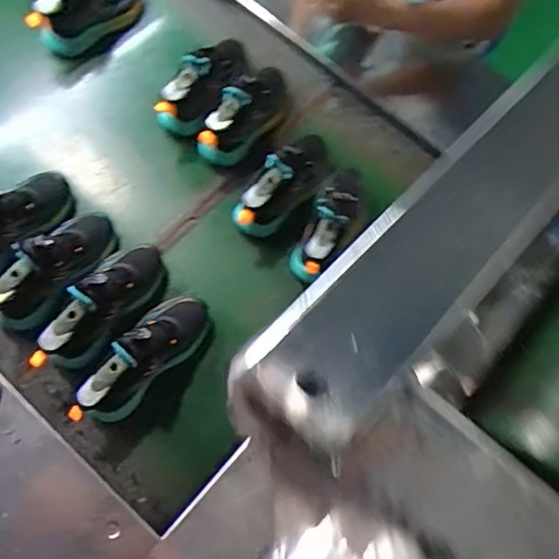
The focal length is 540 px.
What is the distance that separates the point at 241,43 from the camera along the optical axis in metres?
1.045

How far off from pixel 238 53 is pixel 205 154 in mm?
230

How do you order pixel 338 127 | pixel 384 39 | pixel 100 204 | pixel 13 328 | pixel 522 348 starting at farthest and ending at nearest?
pixel 384 39
pixel 338 127
pixel 100 204
pixel 13 328
pixel 522 348

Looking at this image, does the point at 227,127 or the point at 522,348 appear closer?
the point at 522,348

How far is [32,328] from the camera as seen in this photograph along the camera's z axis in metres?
0.841

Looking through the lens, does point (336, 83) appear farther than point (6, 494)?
Yes

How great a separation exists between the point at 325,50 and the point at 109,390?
33.00 inches

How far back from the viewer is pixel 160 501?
799 millimetres

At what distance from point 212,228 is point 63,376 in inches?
13.15

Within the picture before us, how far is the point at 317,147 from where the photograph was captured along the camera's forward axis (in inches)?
35.50

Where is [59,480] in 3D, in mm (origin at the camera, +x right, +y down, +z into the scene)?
(-305, 278, 752)

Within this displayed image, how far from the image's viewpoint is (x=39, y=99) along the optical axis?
43.37 inches

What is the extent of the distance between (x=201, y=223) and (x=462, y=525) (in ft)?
2.656

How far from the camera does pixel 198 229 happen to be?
93.1 centimetres

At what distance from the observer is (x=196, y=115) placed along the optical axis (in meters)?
1.009

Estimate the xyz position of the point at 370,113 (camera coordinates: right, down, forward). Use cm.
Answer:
(18.1, -32.9, 107.8)

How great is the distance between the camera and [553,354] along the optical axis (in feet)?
0.710

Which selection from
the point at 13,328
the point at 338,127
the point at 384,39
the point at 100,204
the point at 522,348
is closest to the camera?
the point at 522,348

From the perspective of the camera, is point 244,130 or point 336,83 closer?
point 244,130

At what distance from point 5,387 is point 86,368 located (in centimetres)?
11.2

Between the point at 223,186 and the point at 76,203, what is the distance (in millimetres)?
255

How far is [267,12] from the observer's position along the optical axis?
4.152 ft

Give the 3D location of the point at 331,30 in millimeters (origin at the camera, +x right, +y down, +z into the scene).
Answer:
(107, -509, 1111)
